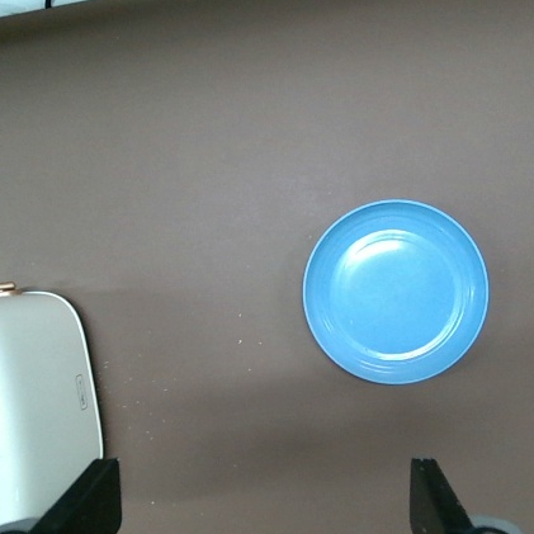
The width across the blue plate at (x=397, y=279) works out to 20 cm.
The distance from the camera to the blue plate at (x=397, y=279) is 54 cm.
